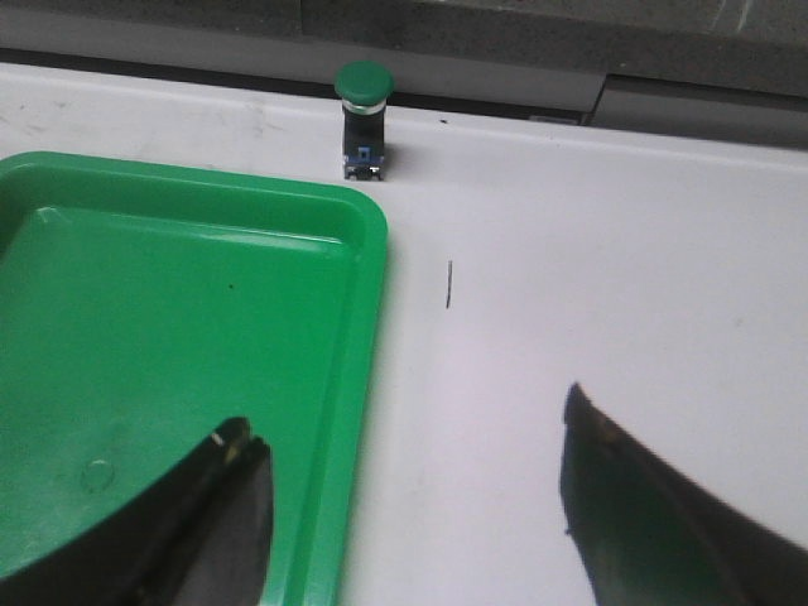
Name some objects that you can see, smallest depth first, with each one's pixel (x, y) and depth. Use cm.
green plastic tray: [144, 308], 37.9 cm
black bottle with green cap: [364, 87], 39.6 cm

